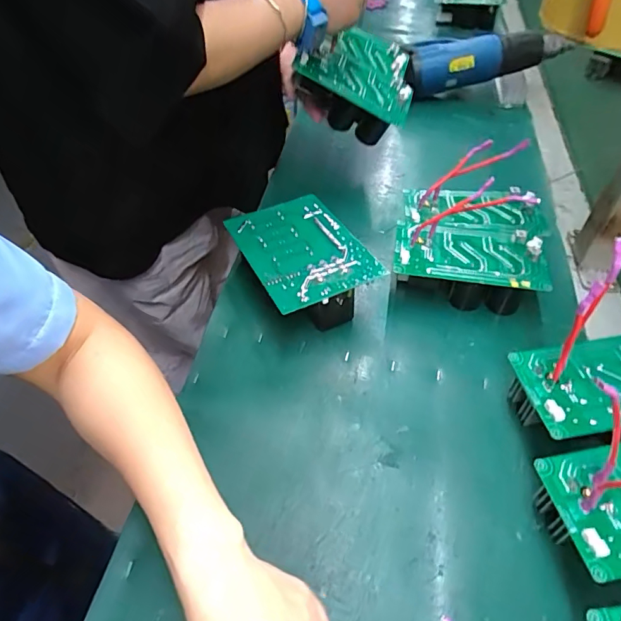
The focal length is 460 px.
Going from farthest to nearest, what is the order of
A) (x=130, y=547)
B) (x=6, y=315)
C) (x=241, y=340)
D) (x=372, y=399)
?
1. (x=241, y=340)
2. (x=372, y=399)
3. (x=130, y=547)
4. (x=6, y=315)

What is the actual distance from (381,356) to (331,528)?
169mm

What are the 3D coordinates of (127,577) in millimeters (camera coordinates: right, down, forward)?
(-134, 196, 334)

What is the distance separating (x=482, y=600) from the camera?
0.325m

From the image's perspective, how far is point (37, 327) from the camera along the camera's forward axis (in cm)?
28.0

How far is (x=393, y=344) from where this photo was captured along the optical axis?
47.1 cm

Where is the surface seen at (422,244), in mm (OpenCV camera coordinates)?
(118, -70, 483)

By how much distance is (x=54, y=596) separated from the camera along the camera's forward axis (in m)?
0.440

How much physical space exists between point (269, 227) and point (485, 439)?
0.303m

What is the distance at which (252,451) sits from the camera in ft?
1.318

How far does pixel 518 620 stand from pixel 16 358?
37.6 centimetres

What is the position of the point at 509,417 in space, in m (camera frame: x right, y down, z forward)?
(0.181, 0.098, 0.415)

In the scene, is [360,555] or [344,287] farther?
[344,287]

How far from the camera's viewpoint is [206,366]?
454 mm

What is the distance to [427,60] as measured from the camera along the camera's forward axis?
29.34 inches

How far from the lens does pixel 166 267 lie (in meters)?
0.663

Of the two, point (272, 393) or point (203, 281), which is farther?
point (203, 281)

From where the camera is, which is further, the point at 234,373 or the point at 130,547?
the point at 234,373

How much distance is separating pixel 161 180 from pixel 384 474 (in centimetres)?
60.2

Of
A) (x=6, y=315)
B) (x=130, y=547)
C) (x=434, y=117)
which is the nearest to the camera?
(x=6, y=315)

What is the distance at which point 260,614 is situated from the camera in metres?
0.263

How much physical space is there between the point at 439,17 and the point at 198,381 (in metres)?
0.969

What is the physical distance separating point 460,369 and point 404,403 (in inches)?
2.79
